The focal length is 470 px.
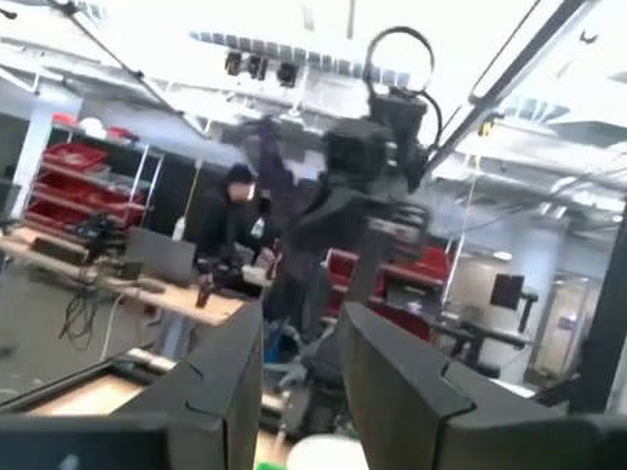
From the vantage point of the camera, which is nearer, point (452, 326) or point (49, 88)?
point (452, 326)

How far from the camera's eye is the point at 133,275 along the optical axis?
7.073 feet

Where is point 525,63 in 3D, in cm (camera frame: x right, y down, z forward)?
(131.6, -107.2, 309.0)

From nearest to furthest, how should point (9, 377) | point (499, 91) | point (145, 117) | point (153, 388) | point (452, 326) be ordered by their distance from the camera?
1. point (153, 388)
2. point (9, 377)
3. point (499, 91)
4. point (452, 326)
5. point (145, 117)

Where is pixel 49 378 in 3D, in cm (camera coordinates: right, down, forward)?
(-157.6, 86.0, 259.6)

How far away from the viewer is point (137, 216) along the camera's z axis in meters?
4.972

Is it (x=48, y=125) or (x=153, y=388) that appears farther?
(x=48, y=125)

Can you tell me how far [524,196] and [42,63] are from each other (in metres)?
5.200

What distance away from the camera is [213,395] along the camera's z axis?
6.2 centimetres

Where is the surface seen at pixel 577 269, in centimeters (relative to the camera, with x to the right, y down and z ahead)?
(252.3, 33.7, 475.9)

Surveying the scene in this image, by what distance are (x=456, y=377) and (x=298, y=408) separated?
0.778 metres

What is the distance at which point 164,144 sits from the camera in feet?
17.022

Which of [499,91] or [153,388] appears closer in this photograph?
[153,388]

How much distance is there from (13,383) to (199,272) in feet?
3.929

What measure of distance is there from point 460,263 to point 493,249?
364 mm

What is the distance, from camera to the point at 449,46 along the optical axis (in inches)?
143.59

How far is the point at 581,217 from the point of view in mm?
4850

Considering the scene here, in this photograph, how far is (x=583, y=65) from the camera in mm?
3714

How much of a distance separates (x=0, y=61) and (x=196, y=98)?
212.3 cm

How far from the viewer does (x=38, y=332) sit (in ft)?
10.641

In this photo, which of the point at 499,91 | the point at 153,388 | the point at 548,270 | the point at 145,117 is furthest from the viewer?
the point at 145,117

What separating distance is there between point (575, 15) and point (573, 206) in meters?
2.698

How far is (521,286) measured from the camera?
4.419 metres
